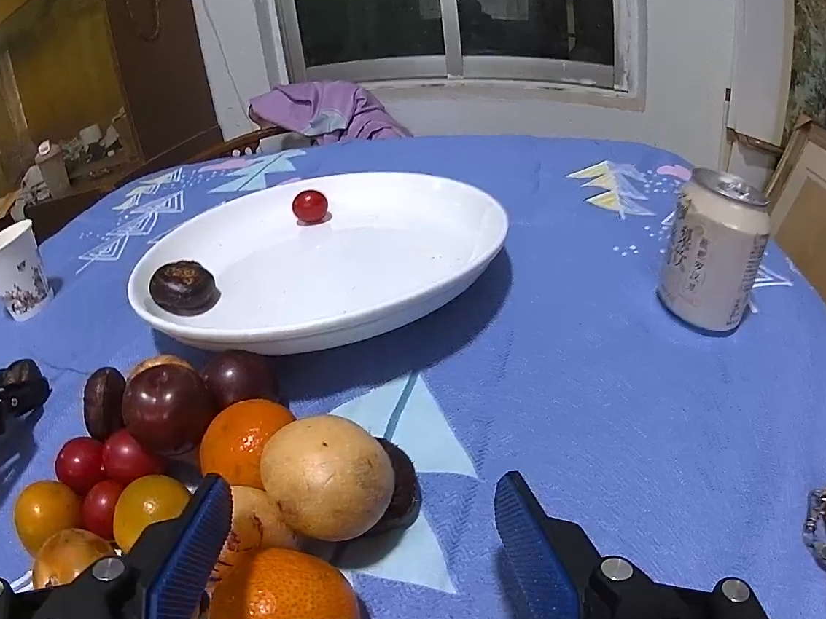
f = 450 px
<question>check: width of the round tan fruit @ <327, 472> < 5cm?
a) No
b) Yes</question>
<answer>b)</answer>
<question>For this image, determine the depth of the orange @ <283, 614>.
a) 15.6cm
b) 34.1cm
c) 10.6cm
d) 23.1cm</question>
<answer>c)</answer>
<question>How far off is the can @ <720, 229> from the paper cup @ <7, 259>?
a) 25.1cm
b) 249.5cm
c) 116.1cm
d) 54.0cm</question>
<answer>d)</answer>
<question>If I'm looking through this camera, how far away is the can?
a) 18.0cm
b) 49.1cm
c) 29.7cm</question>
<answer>a)</answer>
